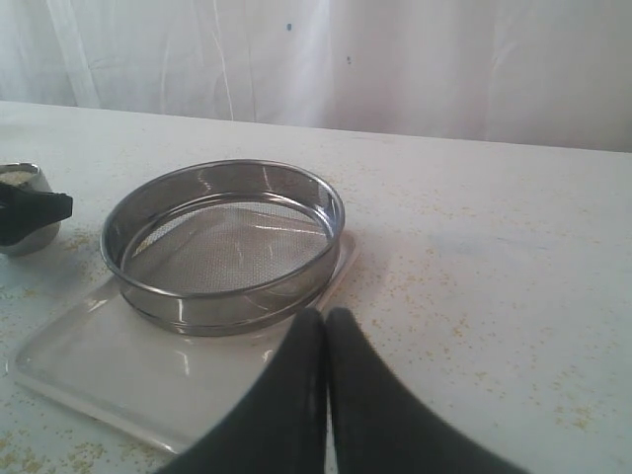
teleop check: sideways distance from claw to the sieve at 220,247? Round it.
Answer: 9 cm left
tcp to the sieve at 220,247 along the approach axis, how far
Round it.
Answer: 34 cm
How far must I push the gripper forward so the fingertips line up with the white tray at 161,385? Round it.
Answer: 17 cm
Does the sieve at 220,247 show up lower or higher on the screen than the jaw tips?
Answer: higher
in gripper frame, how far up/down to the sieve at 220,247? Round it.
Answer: 12 cm down
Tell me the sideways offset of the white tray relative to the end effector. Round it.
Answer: 10 cm left
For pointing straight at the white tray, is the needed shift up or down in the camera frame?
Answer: down
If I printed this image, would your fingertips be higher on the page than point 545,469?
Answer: yes
